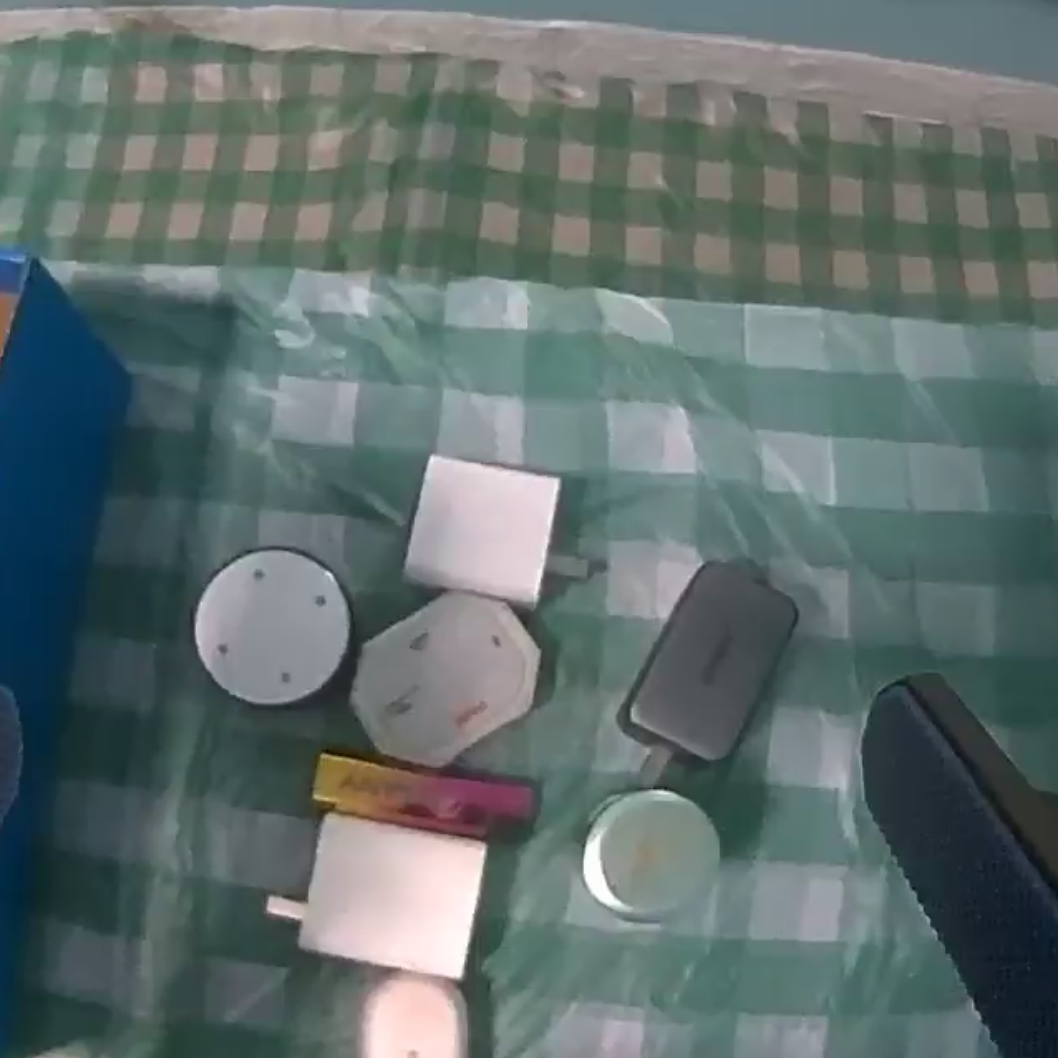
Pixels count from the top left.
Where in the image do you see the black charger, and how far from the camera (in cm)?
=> 710,660, 33.5 cm
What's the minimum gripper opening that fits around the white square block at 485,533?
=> 5.0 cm.
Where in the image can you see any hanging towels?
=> I can't spot any hanging towels.
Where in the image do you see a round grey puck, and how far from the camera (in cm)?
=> 269,626, 35.9 cm
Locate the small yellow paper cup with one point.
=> No small yellow paper cup in view, so I can't say.
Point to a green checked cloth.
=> 979,514
